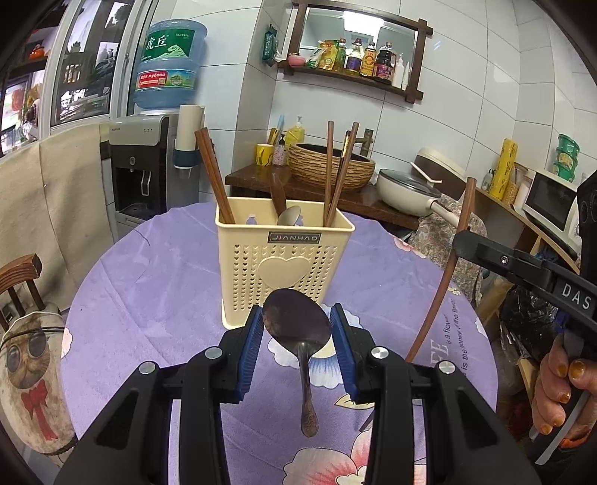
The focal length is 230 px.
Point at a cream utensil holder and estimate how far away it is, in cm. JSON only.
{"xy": [264, 256], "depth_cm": 22.4}
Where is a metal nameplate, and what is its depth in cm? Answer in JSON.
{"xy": [283, 238], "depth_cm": 21.7}
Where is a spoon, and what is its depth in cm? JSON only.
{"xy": [295, 320], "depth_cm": 11.3}
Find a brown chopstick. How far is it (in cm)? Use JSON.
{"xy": [204, 142], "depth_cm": 18.8}
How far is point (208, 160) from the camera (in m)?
0.196
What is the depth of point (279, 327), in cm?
11.1
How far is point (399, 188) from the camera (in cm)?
76.4
